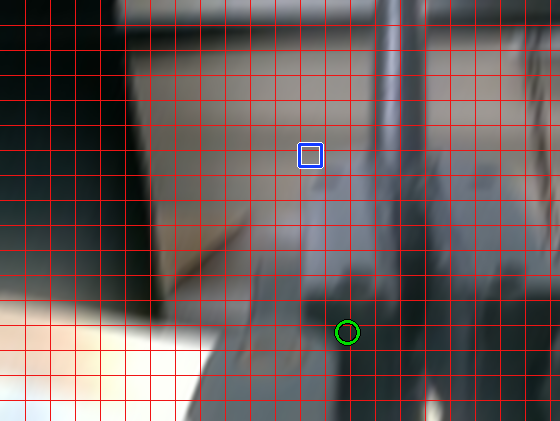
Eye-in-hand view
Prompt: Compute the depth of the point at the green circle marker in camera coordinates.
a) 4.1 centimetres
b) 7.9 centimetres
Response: b) 7.9 centimetres

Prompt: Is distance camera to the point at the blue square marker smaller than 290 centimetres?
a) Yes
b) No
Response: a) Yes

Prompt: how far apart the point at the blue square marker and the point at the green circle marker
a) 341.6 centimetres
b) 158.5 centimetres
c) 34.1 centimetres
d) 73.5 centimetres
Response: b) 158.5 centimetres

